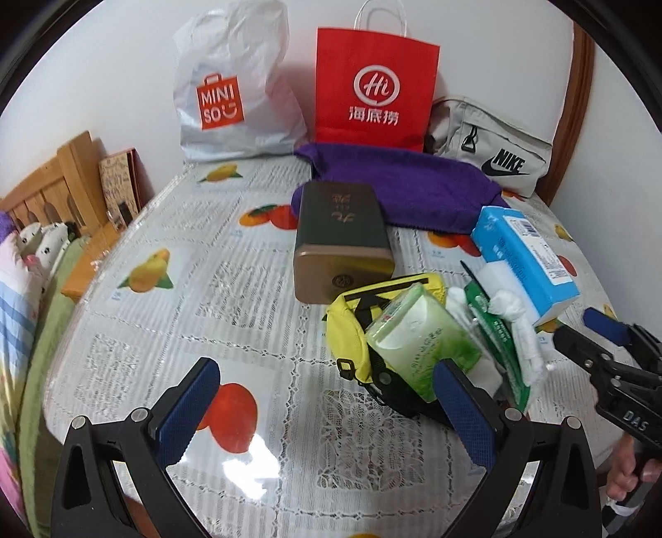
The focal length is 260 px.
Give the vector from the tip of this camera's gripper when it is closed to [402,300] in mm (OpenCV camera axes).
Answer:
(50, -26, 30)

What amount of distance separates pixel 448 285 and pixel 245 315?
0.697ft

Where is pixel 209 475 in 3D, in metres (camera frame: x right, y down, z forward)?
(-0.084, 0.134, 0.130)

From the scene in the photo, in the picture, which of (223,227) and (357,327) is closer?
(357,327)

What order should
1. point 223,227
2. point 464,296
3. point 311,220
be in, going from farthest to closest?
point 223,227 → point 311,220 → point 464,296

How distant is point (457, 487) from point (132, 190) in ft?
3.052

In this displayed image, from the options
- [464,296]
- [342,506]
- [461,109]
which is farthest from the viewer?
[461,109]

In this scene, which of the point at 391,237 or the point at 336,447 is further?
the point at 391,237

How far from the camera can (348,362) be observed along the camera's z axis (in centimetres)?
17.6

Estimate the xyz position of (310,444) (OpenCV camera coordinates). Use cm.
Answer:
(-1.1, 10.9, 15.3)

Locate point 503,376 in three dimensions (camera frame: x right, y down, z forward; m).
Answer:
(0.141, 0.071, 0.157)

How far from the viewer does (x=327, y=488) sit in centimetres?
13.2

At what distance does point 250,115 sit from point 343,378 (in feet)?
1.371

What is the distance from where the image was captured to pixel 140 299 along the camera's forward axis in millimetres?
219

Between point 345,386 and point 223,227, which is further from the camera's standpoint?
point 223,227

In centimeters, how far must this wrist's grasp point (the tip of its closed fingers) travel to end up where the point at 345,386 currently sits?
7.0

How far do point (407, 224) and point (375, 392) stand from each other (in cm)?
21.5

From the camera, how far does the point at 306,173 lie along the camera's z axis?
0.397 m

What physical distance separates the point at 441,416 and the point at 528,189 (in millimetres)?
604

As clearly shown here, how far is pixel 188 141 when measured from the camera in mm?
394

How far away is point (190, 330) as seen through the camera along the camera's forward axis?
203 millimetres

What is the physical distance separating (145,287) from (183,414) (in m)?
0.222

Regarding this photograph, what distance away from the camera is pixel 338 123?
1.399 feet

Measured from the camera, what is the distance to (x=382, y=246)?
0.648 feet

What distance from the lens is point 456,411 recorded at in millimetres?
82

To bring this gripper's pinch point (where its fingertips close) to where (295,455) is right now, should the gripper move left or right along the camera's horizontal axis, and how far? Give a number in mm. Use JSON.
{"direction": "left", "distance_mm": 21}

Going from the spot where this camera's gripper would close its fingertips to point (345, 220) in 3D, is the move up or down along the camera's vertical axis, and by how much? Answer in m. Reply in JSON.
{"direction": "up", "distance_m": 0.093}
